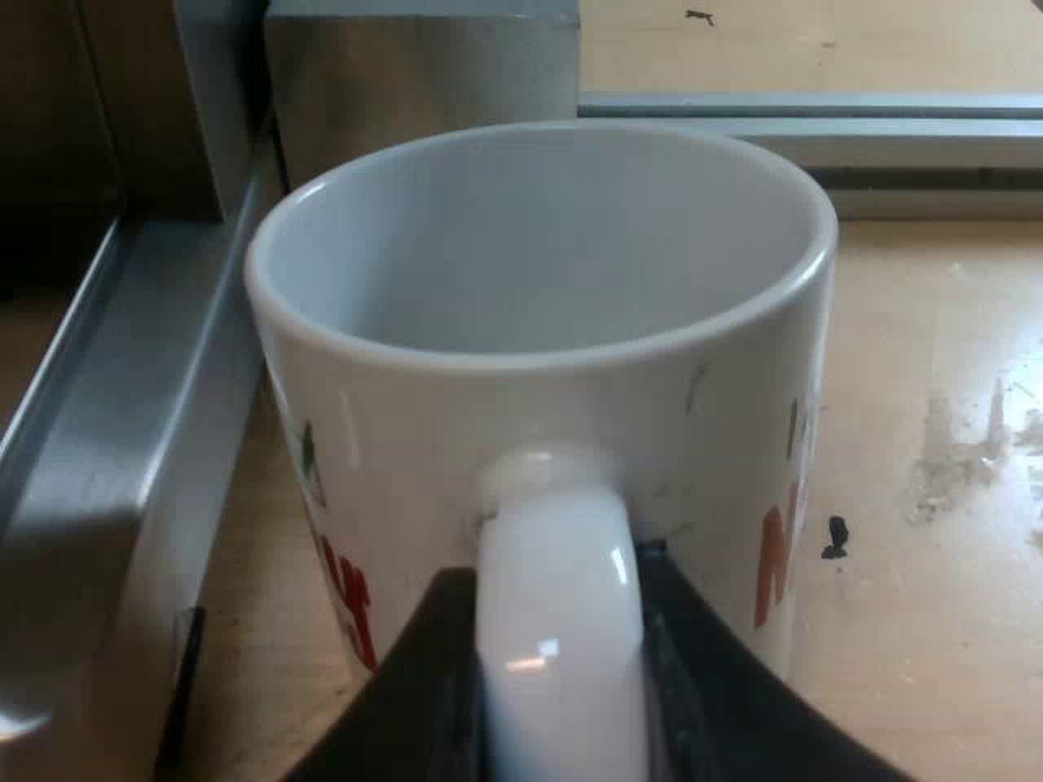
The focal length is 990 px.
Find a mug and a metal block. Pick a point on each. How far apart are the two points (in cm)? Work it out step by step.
Mug: at (538, 326), depth ≈ 19.1 cm
Metal block: at (424, 65), depth ≈ 24.8 cm
Difference across the image ≈ 7.5 cm
Depth difference = 24.8 - 19.1 = 5.7 cm
Total distance = √(difference across the image² + depth difference²) = √(7.5² + 5.7²) = 9.4 cm
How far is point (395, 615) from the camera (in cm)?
13.8
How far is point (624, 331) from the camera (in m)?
0.188
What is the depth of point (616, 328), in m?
0.189
